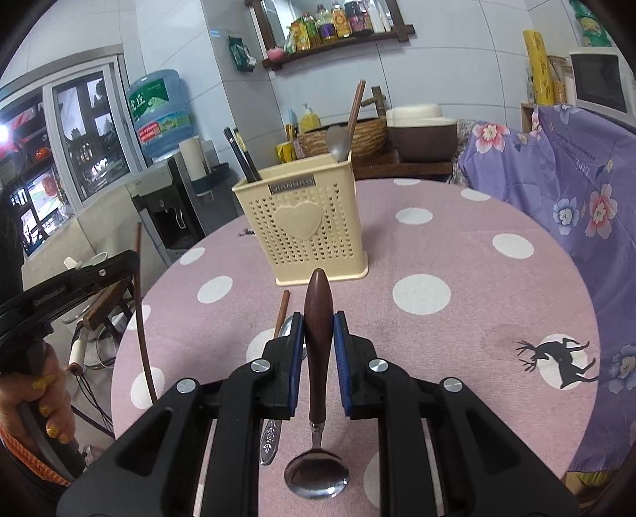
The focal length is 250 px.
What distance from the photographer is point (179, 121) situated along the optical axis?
788 millimetres

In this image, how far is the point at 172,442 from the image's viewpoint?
39 millimetres

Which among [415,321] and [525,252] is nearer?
[415,321]

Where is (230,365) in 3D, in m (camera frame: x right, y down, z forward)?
(-0.101, 0.125, 0.249)

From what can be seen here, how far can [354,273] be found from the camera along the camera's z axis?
1.059 feet

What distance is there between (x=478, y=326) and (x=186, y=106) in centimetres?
123.9

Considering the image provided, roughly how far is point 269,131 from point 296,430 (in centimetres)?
122.3

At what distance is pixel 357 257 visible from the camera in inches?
12.15

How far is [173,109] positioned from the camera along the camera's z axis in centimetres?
74.4

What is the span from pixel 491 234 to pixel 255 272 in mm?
395

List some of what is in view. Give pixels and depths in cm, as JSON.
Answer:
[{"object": "wooden-handled spoon", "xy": [318, 318], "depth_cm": 11.6}]

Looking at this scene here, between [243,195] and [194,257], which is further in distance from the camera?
[194,257]

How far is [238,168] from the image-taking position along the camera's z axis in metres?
0.999

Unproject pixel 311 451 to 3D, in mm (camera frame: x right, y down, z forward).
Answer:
(-6, 157, 151)

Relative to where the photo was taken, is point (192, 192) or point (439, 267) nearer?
point (439, 267)

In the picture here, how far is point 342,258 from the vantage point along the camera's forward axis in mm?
311

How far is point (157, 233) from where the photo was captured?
101.7 centimetres

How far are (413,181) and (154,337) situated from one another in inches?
25.50
